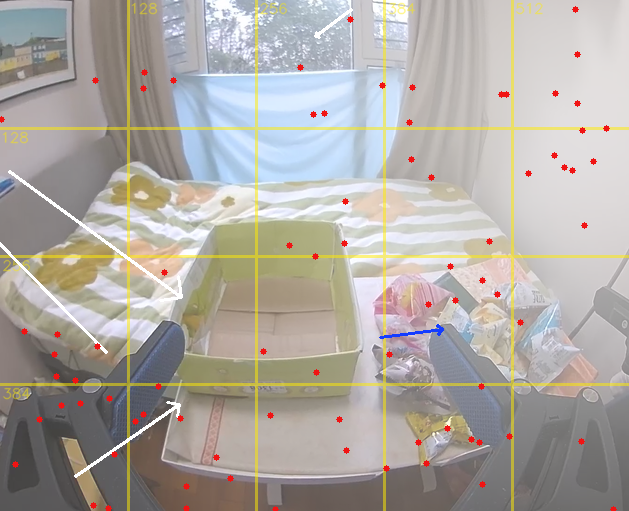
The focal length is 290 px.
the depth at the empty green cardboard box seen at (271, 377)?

Looking through the camera, the empty green cardboard box seen at (271, 377) is about 29.0cm away.

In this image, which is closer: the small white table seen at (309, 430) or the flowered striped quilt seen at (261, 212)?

Comparing the small white table seen at (309, 430) and the flowered striped quilt seen at (261, 212), the smaller distance from the camera belongs to the small white table.

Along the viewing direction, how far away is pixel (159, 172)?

Pixel (159, 172) lies at roughly 116.2cm from the camera.

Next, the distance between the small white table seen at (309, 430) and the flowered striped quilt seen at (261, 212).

Taking depth into account, the small white table seen at (309, 430) and the flowered striped quilt seen at (261, 212) are 87.1cm apart.

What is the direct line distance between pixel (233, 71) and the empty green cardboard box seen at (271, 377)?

distance from pixel (233, 71) to the empty green cardboard box seen at (271, 377) is roughly 138.3cm

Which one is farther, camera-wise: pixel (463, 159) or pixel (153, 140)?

Between pixel (153, 140) and pixel (463, 159), the one that lies farther from the camera is pixel (463, 159).

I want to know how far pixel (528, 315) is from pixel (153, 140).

In the real scene, pixel (528, 315) and pixel (153, 140) are separated by 140.5cm, point to point.

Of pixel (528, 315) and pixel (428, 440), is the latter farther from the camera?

no

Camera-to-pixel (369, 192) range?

Pixel (369, 192) appears at a camera distance of 115.7cm.

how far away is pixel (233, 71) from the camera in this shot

From the lens, pixel (233, 71) is about 116.1cm away.

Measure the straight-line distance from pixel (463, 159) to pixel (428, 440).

The real-world distance between pixel (463, 159) and pixel (428, 440) is approximately 132.8cm.

